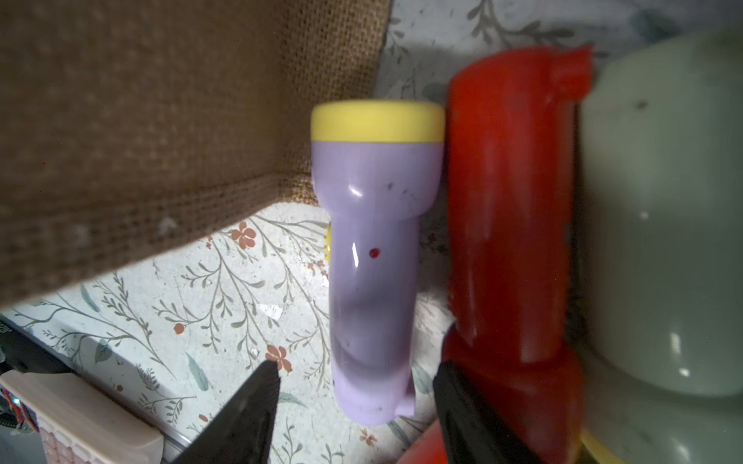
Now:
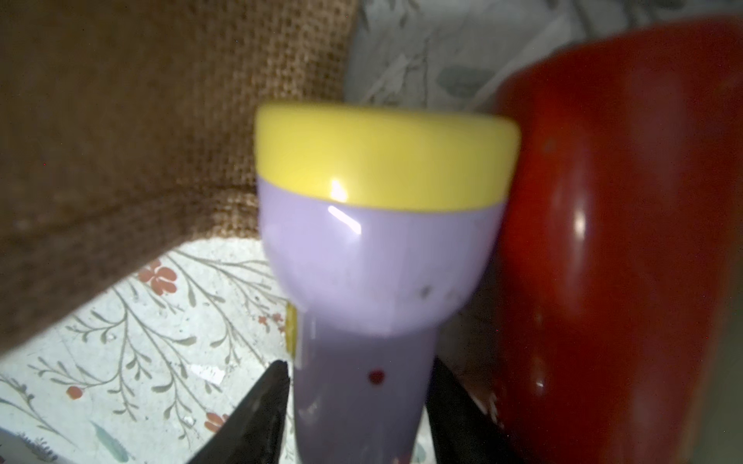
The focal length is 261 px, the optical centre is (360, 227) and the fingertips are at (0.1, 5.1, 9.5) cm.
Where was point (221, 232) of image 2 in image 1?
[295, 199]
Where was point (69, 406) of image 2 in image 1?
[174, 340]
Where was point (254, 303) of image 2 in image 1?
[305, 253]
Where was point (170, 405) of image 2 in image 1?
[242, 338]
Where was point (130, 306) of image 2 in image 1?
[223, 258]
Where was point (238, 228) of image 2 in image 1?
[305, 197]
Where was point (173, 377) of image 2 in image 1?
[247, 315]
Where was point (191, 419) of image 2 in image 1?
[256, 351]
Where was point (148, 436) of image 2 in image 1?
[224, 366]
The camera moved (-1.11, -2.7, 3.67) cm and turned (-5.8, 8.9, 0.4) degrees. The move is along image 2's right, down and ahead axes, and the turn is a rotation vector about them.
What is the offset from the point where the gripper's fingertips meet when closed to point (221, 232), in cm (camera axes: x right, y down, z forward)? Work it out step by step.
Match in image 1: (295, 199)
Lens distortion: small
With the camera's turn undone = (295, 199) rotated by (5.8, -8.9, -0.4) degrees = (248, 170)
Disparity in y = 170 - 232 = -62 px
Pixels from centre = 170 - 227 = -57 px
Depth = (focal length * move down - pixels from centre * move ahead) / disparity = (261 * (-2.7) - (-57) * 3.67) / (-62) = (-704.7 - (-209.19)) / (-62) = -495.51 / (-62) = 8.0 cm
Right of the camera = (x - centre x) * depth / focal length = (221 - 360) * 8.0 / 261 = -4.3 cm
Down from the camera = (y - centre y) * depth / focal length = (232 - 227) * 8.0 / 261 = 0.2 cm
From the fingertips = (right, down, depth) - fingertips = (-4.3, 0.2, 8.0) - (0.1, 5.1, 9.5) = (-4.4, -4.9, -1.5) cm
Between the fingers? no
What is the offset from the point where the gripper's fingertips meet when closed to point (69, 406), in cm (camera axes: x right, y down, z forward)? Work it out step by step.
Match in image 1: (174, 340)
Lens distortion: small
With the camera's turn undone = (174, 340) rotated by (5.8, -8.9, -0.4) degrees = (115, 324)
Disparity in y = 324 - 406 = -82 px
Pixels from centre = 324 - 227 = 97 px
Depth = (focal length * move down - pixels from centre * move ahead) / disparity = (261 * (-2.7) - 97 * 3.67) / (-82) = (-704.7 - 355.99) / (-82) = -1060.69 / (-82) = 12.9 cm
Right of the camera ~ -14.4 cm
Down from the camera ~ 8.3 cm
From the fingertips = (right, down, depth) - fingertips = (-14.4, 8.3, 12.9) - (0.1, 5.1, 9.5) = (-14.5, 3.2, 3.4) cm
Between the fingers? no
